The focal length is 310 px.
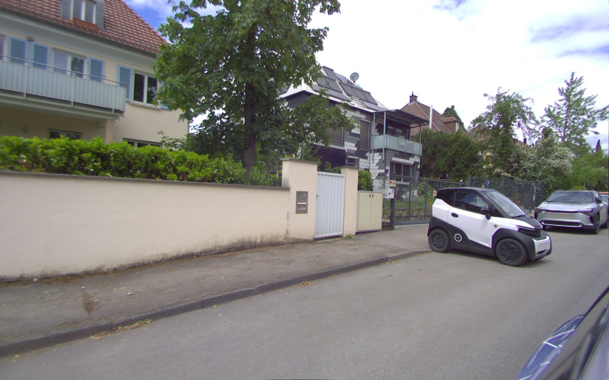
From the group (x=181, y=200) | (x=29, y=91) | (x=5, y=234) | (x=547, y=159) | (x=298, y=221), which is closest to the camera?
(x=5, y=234)

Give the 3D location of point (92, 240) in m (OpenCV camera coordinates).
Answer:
(-3.21, 0.80, 4.86)

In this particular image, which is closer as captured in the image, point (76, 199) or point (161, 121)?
point (76, 199)

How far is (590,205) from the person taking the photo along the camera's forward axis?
11415mm

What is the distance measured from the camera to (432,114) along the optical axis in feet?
115

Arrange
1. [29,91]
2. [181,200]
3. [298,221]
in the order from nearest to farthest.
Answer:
[181,200], [298,221], [29,91]

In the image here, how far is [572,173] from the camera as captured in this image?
910 inches

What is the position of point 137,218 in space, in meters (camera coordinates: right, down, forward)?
(-2.73, 0.52, 5.28)

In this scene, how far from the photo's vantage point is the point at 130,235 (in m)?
5.21

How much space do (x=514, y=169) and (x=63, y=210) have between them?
27.0 m

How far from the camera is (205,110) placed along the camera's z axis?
24.9ft

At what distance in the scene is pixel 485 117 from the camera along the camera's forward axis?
23361mm

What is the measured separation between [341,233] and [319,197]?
52.7 inches

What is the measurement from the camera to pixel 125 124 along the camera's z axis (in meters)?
13.3

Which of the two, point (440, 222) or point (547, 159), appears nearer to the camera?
point (440, 222)

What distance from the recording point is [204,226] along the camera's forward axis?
602 centimetres

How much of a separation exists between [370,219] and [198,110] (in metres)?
5.52

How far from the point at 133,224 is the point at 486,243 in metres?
6.99

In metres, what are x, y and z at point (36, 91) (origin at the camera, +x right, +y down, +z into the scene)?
(-8.11, -2.82, 9.65)

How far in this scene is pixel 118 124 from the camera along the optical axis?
13.1m

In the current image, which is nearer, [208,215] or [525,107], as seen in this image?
[208,215]

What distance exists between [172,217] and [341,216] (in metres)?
4.54

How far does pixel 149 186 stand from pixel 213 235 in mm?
1481
